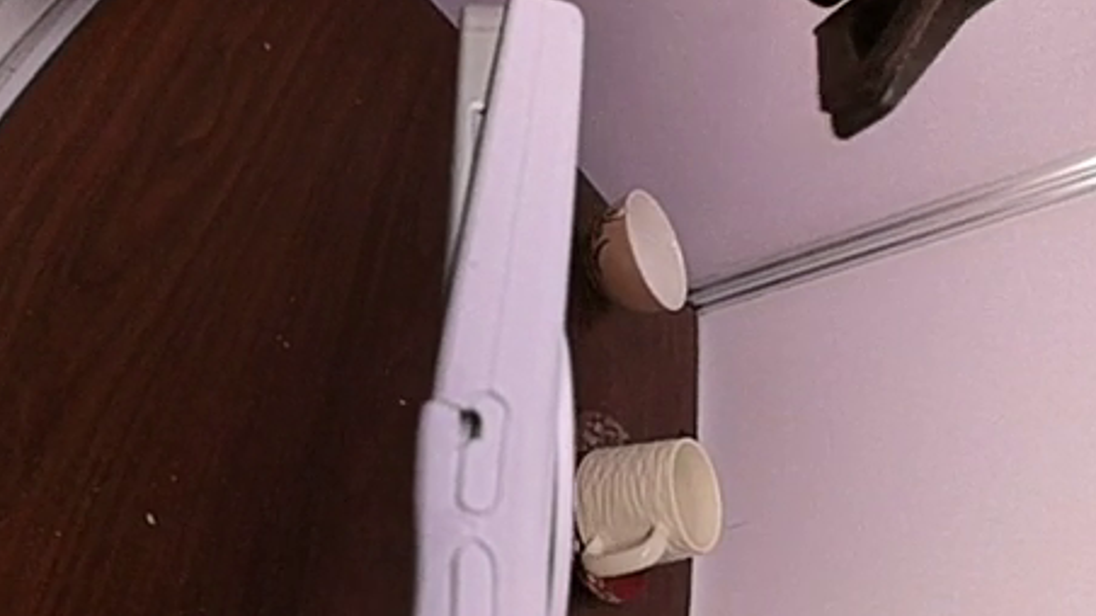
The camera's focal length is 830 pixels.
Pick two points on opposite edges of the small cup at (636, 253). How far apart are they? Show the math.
Actual size ≈ 11.1 cm
Edge pixels: (630, 193), (643, 311)
Size in pixels = √((643 - 630)² + (311 - 193)²) = 119 px
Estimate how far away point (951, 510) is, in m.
0.673
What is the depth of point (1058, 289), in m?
0.704
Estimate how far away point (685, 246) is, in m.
0.956
